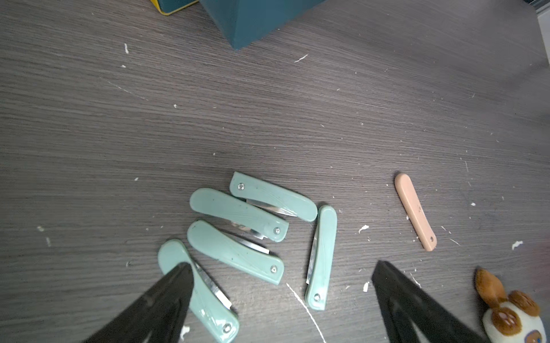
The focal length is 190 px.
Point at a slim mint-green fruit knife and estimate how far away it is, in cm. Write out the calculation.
Pixel: (218, 244)
Endpoints: (187, 230), (283, 272)
Size in pixels = sqrt((283 - 187)^2 + (272 - 230)^2) = 105 px
True size ≈ 9.7 cm
Depth = focal length * true size / size in pixels = 190 * 9.7 / 105 = 17.6 cm
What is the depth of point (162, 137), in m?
0.182
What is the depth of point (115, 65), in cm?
18.0
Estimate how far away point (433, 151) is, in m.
0.296
